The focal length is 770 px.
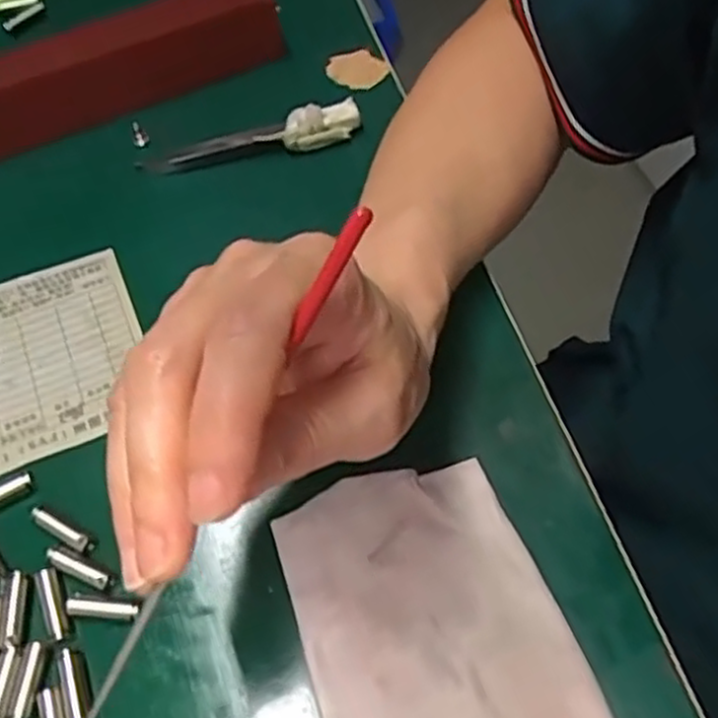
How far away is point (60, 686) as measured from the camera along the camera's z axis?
245 mm

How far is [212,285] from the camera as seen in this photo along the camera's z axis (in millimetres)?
182

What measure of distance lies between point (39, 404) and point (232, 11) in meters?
0.21

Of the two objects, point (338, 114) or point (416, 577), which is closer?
point (416, 577)

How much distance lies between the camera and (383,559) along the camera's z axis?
0.876 ft

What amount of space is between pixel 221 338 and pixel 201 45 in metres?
0.27

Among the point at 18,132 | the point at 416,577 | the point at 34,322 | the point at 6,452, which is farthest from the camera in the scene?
the point at 18,132

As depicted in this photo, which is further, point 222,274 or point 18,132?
point 18,132

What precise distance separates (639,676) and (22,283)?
28.1 cm

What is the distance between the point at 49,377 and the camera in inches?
12.11

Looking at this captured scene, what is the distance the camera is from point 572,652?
0.807ft

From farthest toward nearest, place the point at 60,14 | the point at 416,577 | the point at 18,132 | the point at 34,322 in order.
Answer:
the point at 60,14, the point at 18,132, the point at 34,322, the point at 416,577

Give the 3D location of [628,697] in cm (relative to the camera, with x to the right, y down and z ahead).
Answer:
(8.4, 10.6, 24.1)

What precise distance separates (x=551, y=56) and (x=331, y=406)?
0.19 meters

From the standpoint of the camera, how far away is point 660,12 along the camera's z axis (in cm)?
25.5

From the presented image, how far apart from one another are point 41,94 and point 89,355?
0.439ft

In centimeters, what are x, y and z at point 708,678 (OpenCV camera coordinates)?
(13.3, 12.1, 29.4)

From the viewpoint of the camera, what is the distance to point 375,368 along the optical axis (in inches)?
7.84

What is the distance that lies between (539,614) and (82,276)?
0.756 ft

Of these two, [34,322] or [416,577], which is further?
[34,322]

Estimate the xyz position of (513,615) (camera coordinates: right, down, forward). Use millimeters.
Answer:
(51, 84, 253)

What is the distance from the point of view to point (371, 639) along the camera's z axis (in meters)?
0.25

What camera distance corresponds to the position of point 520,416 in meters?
0.29
